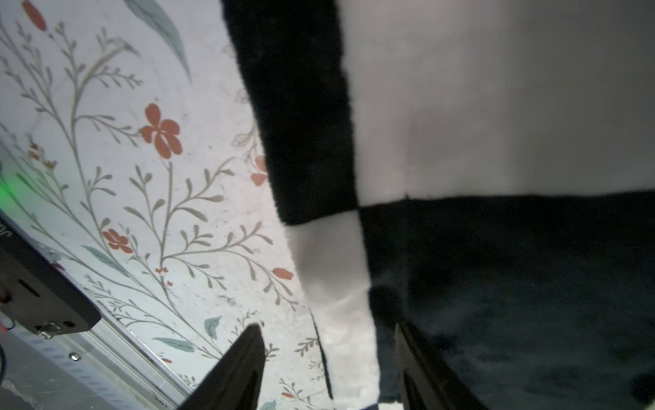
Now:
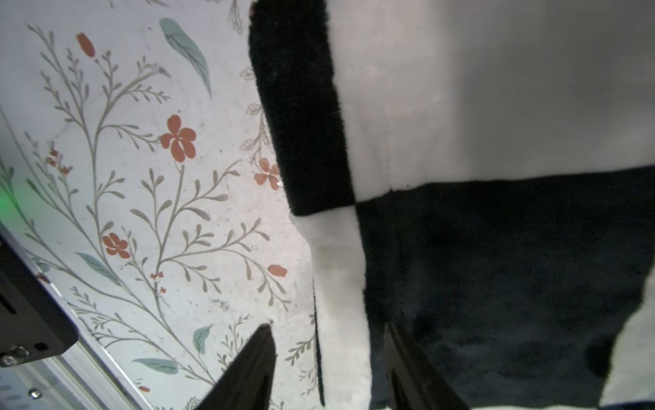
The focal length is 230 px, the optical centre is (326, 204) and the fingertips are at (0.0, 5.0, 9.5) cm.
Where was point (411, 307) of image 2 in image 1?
[429, 324]
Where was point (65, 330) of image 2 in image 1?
[87, 311]
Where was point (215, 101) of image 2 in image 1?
[196, 86]
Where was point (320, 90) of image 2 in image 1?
[323, 77]
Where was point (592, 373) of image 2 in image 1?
[633, 399]
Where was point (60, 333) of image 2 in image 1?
[83, 314]
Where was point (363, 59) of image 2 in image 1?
[387, 31]
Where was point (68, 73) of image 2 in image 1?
[24, 53]
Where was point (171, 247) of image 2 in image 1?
[171, 245]
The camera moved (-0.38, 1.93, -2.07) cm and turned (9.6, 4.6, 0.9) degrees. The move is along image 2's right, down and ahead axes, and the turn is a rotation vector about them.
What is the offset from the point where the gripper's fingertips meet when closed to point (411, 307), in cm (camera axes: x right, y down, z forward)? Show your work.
Match in image 1: (429, 324)
Lens distortion: small
Corrected for the turn = (429, 324) rotated by (-9.6, -4.6, -0.9) degrees = (420, 371)
Shift in y = 371 − 307 = 64 px
Pixels from centre = 371 − 204 = 167 px
Depth = (focal length × move down − pixels from centre × move ahead) / shift = (230 × 1.93 − 167 × (-2.07)) / 64 = (443.9 − (-345.69)) / 64 = 789.59 / 64 = 12.3 cm
Right of the camera ≈ 4.6 cm
Down from the camera ≈ 5.2 cm
From the fingertips = (right, down, depth) − fingertips = (4.6, 5.2, 12.3) − (0.0, 5.0, 9.5) = (4.6, 0.2, 2.8) cm
Would closing now pinch that exact spot? no
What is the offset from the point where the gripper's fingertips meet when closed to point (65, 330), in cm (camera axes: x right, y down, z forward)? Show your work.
Match in image 1: (87, 311)
Lens distortion: small
Corrected for the turn = (87, 311) rotated by (-9.6, -4.6, -0.9) degrees = (17, 382)
Shift in y = 382 − 330 = 52 px
Pixels from centre = 382 − 204 = 178 px
Depth = (focal length × move down − pixels from centre × move ahead) / shift = (230 × 1.93 − 178 × (-2.07)) / 52 = (443.9 − (-368.46)) / 52 = 812.36 / 52 = 15.6 cm
Right of the camera ≈ -17.8 cm
Down from the camera ≈ 8.0 cm
From the fingertips = (right, down, depth) − fingertips = (-17.8, 8.0, 15.6) − (0.0, 5.0, 9.5) = (-17.8, 3.0, 6.1) cm
Would closing now pinch that exact spot? no
